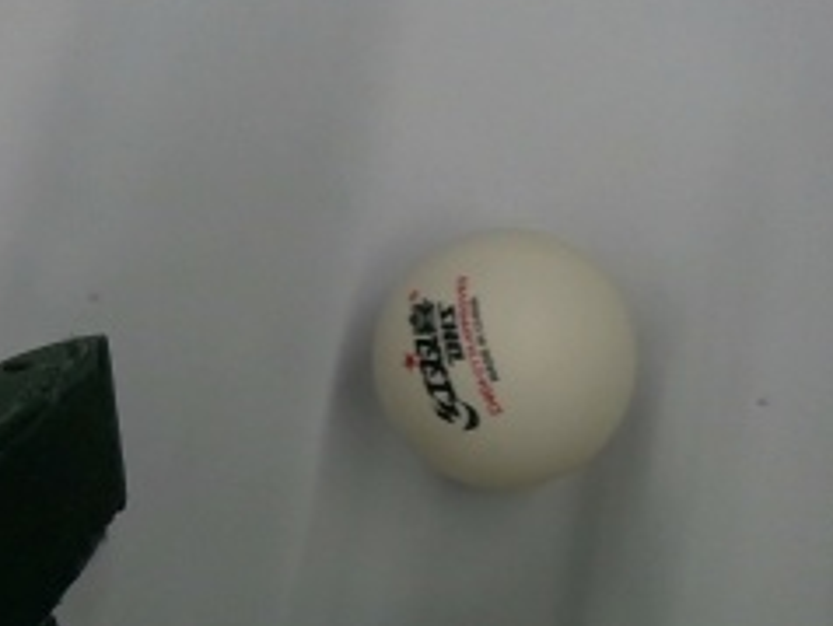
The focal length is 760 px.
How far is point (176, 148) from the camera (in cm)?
15.7
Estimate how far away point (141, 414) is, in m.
0.15
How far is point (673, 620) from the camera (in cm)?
13.8
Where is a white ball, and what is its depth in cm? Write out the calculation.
Pixel: (505, 340)
Endpoints: (417, 268), (598, 448)
Size in the image = √((598 - 417)² + (448 - 268)²) = 255 px
Real size ≈ 3.8 cm
Distance = focal length · real size / size in the image = 760 · 3.8 / 255 = 11.3 cm
